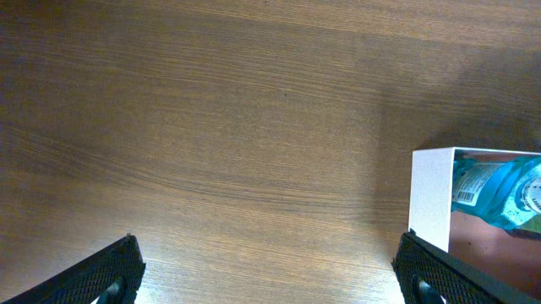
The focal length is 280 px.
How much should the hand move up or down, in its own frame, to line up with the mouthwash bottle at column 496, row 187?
0.079 m down
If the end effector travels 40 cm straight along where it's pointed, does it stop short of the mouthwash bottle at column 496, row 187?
Nope
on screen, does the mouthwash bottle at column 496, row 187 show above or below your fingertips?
Above
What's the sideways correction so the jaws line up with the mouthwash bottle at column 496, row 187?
0.227 m right
